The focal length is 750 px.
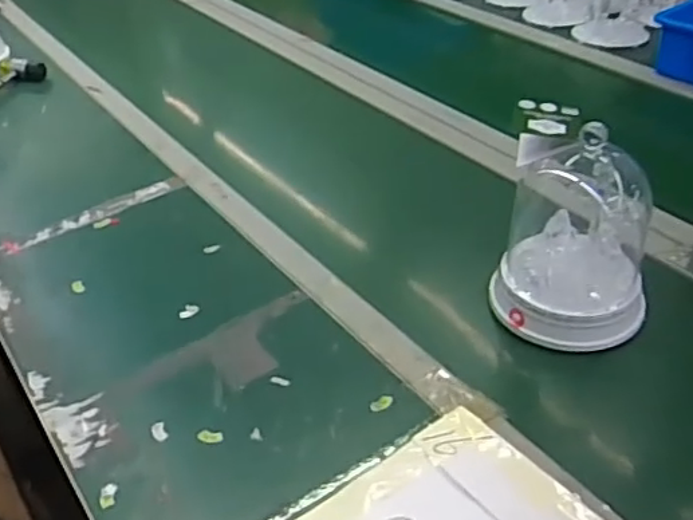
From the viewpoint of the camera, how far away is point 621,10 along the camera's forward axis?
50.69 inches

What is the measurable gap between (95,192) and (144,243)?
1.079 feet

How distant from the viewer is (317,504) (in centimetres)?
60.6

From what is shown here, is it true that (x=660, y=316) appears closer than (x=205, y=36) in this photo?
Yes

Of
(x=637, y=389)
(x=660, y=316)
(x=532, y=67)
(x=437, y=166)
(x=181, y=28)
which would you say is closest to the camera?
(x=660, y=316)

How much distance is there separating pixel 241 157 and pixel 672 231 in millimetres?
1672

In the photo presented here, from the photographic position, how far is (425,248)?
76.78 inches

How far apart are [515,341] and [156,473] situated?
395 mm

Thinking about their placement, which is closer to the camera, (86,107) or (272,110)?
(86,107)

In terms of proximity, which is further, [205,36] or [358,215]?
[358,215]

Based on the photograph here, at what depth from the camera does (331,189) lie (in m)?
2.235

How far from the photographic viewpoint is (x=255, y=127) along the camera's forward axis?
2.347 meters

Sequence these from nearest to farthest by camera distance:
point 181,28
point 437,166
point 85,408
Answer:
point 85,408 < point 437,166 < point 181,28

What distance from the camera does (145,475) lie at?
2.120ft

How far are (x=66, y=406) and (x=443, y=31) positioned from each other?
127.4cm

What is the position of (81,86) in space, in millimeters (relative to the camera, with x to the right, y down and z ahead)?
(-468, -306, 1314)

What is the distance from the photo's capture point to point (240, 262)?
0.883 m

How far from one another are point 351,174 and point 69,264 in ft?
4.223

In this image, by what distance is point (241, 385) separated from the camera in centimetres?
72.3

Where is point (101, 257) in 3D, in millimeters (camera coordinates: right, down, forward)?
(-297, -2, 901)

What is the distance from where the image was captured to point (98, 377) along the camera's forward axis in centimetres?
74.2

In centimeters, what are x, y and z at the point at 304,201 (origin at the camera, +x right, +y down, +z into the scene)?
(-12.3, -17.2, 220.8)

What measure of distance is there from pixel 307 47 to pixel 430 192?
1.716 feet
